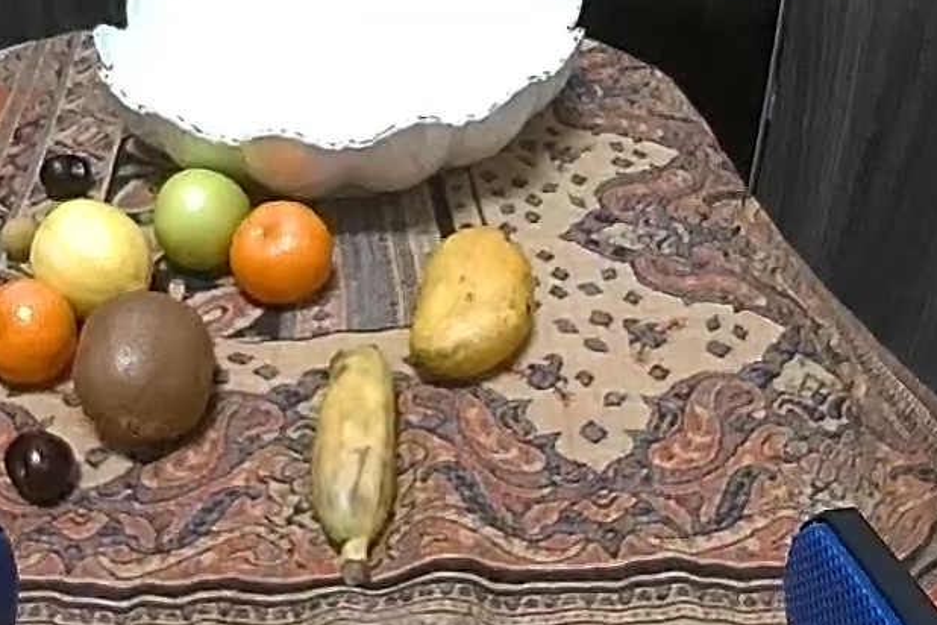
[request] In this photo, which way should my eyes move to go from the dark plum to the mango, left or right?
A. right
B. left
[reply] A
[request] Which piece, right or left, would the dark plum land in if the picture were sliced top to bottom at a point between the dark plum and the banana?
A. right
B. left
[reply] B
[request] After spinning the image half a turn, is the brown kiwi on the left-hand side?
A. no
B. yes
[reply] A
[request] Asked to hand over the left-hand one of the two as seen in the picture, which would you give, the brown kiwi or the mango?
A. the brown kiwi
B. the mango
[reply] A
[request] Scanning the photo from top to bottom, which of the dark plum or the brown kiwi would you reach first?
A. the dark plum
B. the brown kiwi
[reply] B
